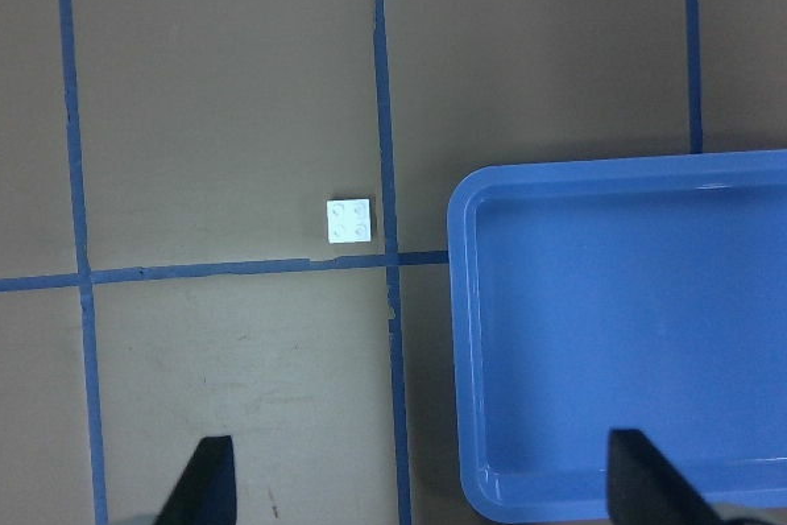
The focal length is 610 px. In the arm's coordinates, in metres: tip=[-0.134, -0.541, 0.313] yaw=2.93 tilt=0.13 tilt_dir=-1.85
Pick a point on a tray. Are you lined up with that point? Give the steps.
Tray: at (618, 286)
Where the gripper would land: (385, 306)
Error right in the picture ≈ 0.183 m
Error up in the picture ≈ 0.012 m
Picture right, in the arm's axes = (cos(yaw), sin(yaw)) = (cos(2.93), sin(2.93)) = (-0.978, 0.210)
Picture up, in the arm's axes = (-sin(yaw), cos(yaw)) = (-0.210, -0.978)
Move = error right * picture right + error up * picture up = 0.183 * (-0.978, 0.210) + 0.012 * (-0.210, -0.978) = (-0.181, 0.027) m
New position = tip + move = (-0.134, -0.541) + (-0.181, 0.027) = (-0.315, -0.514) m
Distance to move = sqrt((-0.181)^2 + 0.027^2) = 0.183 m
Lined up (within 0.02 m)? 0.183 >= 0.02, so no
